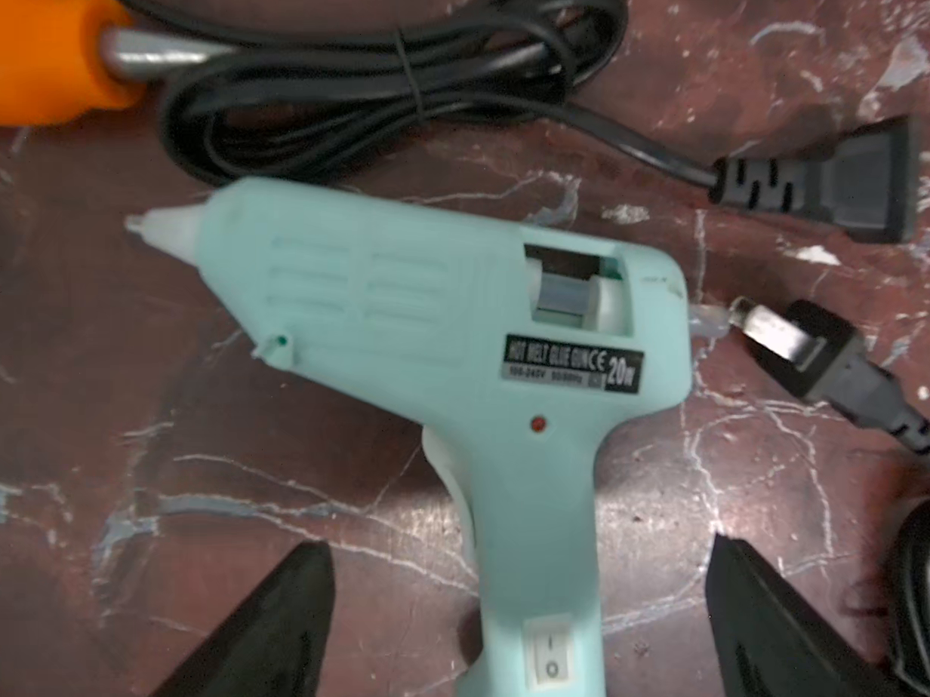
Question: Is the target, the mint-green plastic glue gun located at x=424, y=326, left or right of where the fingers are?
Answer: Left.

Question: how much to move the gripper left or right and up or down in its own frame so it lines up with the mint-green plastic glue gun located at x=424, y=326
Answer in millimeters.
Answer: Left: 18 mm and up: 35 mm.

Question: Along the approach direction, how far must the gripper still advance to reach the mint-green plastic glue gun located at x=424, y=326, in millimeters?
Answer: 21 mm.

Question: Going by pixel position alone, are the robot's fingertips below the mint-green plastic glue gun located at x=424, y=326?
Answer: Yes.

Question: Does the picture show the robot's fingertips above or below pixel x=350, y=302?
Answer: Below.

